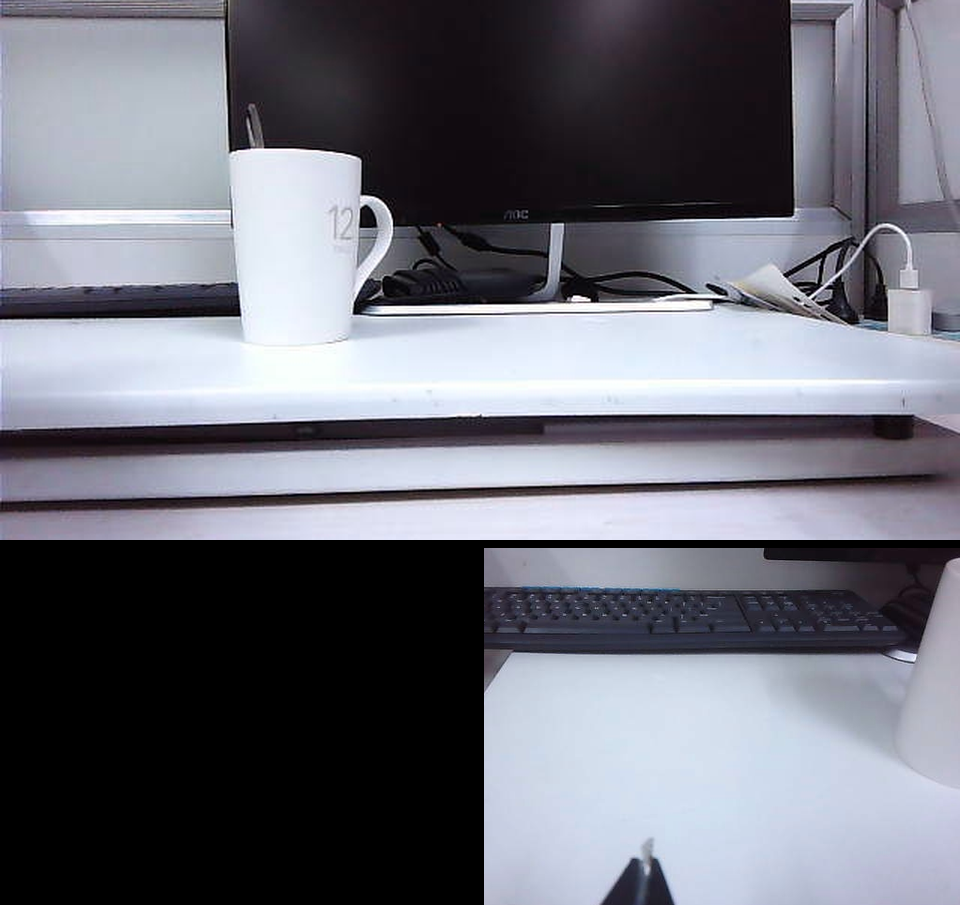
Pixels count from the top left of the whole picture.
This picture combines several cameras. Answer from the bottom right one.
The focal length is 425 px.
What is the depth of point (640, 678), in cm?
36.7
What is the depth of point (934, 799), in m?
0.26
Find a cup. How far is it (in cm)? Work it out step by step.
Location: (945, 677)
Edges: (937, 585), (937, 782)
Size in pixels = 782 - 585 = 197 px
True size: about 12.1 cm
Distance = focal length * true size / size in pixels = 425 * 12.1 / 197 = 26.1 cm
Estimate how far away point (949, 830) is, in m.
0.24
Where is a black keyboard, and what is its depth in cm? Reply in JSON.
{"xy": [662, 619], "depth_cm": 41.9}
